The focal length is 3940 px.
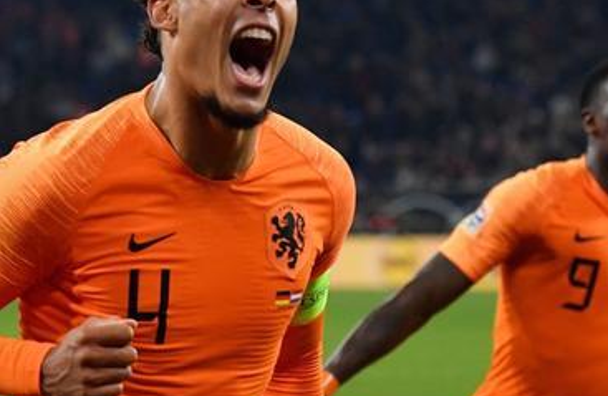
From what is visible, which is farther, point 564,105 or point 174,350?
point 564,105

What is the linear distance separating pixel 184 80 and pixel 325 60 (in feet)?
200

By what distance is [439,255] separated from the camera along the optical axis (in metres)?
12.9

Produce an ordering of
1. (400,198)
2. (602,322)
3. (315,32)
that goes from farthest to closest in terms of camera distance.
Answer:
(315,32) > (400,198) > (602,322)

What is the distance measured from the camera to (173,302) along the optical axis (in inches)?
304

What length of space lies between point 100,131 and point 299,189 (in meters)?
0.62

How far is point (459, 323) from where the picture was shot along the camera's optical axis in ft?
142

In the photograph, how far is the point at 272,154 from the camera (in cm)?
814

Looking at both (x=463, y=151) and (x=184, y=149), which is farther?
(x=463, y=151)

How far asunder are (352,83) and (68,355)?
60246mm

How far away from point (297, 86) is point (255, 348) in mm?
59685

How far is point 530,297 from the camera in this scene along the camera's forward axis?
42.0ft

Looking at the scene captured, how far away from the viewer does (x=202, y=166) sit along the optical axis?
25.7ft

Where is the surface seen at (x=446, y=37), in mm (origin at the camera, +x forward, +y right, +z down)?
(68862, 2493, -2812)

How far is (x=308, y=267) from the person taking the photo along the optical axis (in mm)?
8164

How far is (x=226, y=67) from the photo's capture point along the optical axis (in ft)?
24.4

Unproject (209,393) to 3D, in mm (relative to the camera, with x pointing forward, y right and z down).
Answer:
(7845, -188, 390)

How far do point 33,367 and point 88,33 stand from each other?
218ft

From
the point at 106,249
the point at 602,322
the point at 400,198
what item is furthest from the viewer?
the point at 400,198

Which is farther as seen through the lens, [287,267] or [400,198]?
[400,198]

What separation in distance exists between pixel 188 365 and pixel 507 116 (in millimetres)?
55639

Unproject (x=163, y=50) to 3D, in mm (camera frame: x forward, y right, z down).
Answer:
(7866, -281, -294)

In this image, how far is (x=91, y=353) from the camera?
6.80 meters
